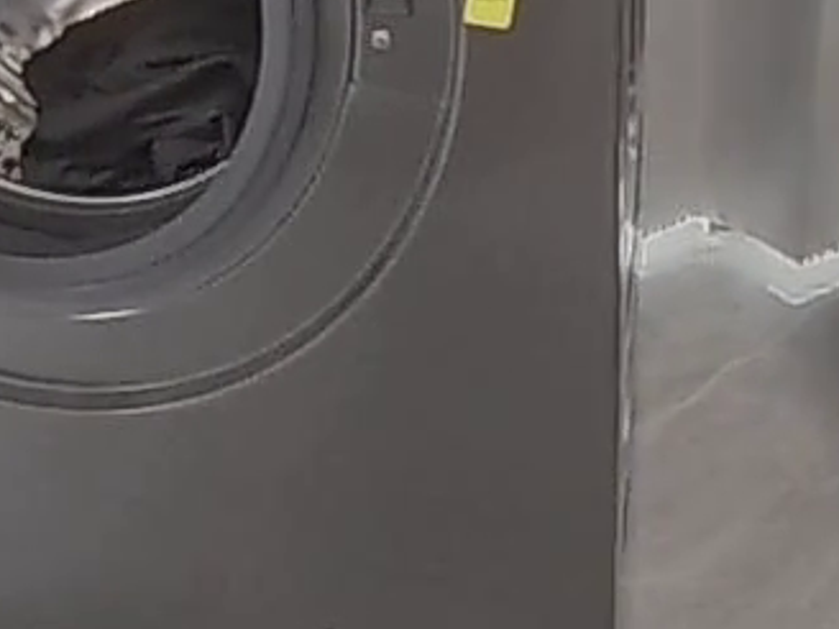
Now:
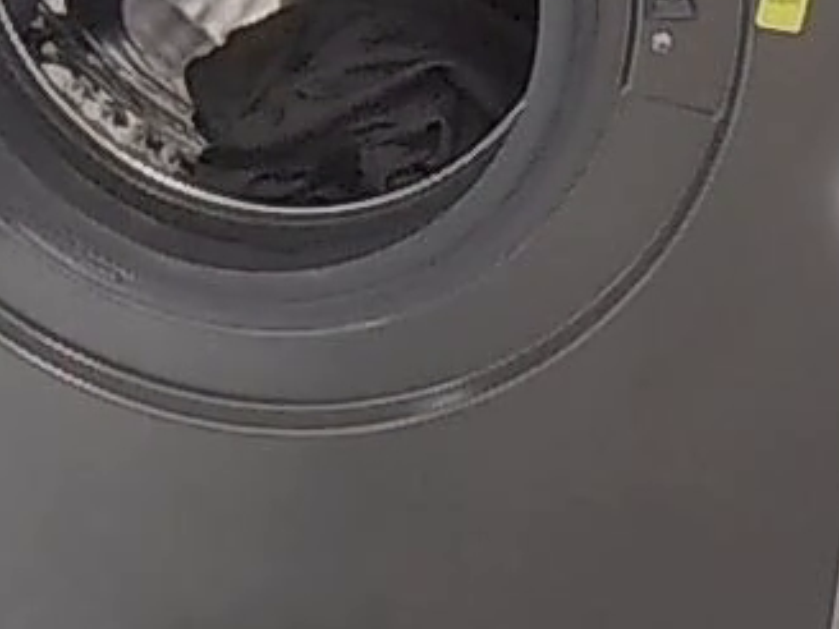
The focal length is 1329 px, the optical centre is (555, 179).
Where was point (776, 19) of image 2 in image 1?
[485, 15]
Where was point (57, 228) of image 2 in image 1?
out of view
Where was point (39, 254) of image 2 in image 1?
out of view
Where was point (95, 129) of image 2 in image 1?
out of view
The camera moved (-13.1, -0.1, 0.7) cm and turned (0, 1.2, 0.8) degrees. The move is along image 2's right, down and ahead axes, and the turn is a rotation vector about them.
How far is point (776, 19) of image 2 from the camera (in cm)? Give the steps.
Match in image 1: (485, 15)
Lens distortion: small
Corrected for the turn = (485, 15) rotated by (0, -1.2, -0.8) degrees = (455, 16)
Parallax in x = 455 − 776 = -321 px
Pixels from centre = 455 − 555 = -100 px
Depth = (focal length × move right − pixels from centre × move ahead) ÷ parallax = (1329 × (-13.1) − (-100) × 0.7) ÷ (-321) = (-17409.9 − (-70)) ÷ (-321) = -17339.9 ÷ (-321) = 54.0 cm
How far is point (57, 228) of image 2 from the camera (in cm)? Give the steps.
Match in image 1: out of view, so can't triangulate
Estimated depth ≈ 61.8 cm
